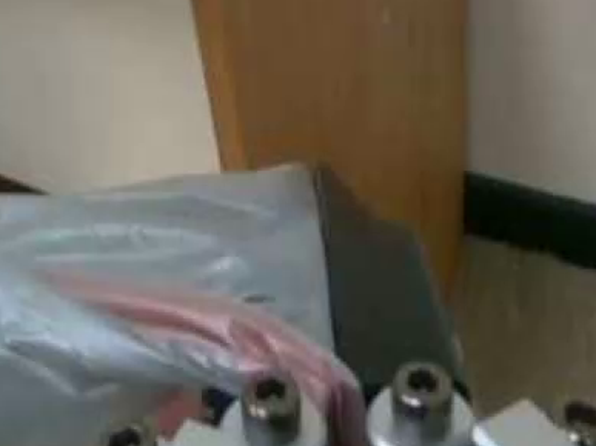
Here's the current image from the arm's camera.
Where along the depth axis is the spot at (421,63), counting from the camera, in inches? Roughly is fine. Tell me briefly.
The spot at (421,63) sits 21 in from the camera.

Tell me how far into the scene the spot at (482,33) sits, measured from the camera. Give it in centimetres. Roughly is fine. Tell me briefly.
From where the picture was taken, the spot at (482,33) is about 62 cm away.

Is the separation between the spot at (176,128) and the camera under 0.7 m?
Yes

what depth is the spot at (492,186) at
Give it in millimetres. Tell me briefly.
Along the camera's viewing axis, the spot at (492,186) is 696 mm out.

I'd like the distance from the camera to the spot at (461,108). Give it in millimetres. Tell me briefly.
The distance from the camera to the spot at (461,108) is 643 mm.

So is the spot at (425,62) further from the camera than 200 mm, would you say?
Yes

